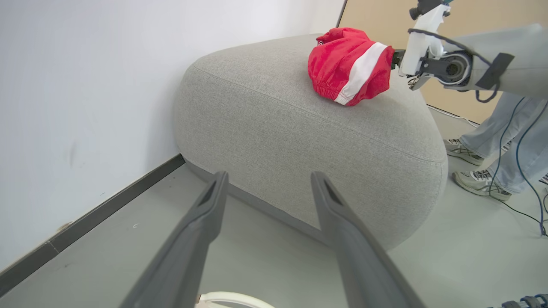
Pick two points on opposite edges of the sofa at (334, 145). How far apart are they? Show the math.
Real span: about 51.6 cm
Endpoints: (187, 70), (439, 198)
Span in pixels = sqrt((439 - 187)^2 + (198 - 70)^2) = 283 px
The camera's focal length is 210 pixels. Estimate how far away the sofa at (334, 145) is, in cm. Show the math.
Depth = focal length * real span / span in pixels = 210 * 51.6 / 283 = 38.3 cm
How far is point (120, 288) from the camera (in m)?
0.350
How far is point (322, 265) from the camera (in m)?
0.477
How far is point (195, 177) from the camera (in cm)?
59.5
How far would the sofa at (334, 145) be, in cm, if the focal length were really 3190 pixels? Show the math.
Depth = focal length * real span / span in pixels = 3190 * 51.6 / 283 = 581.6 cm
